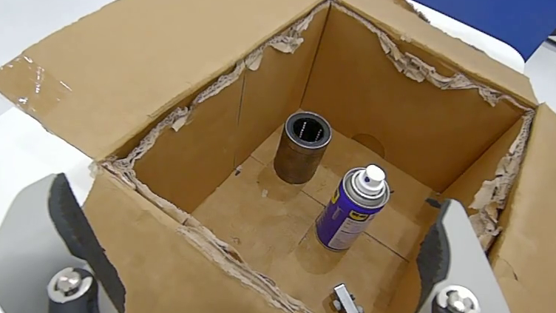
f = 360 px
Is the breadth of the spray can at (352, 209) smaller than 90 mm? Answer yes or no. yes
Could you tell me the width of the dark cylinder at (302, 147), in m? 0.049 m
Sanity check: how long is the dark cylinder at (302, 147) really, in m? 0.083 m
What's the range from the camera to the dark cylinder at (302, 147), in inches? 14.2 in
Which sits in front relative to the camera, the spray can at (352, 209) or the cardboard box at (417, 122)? the spray can
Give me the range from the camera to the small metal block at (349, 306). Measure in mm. 324 mm
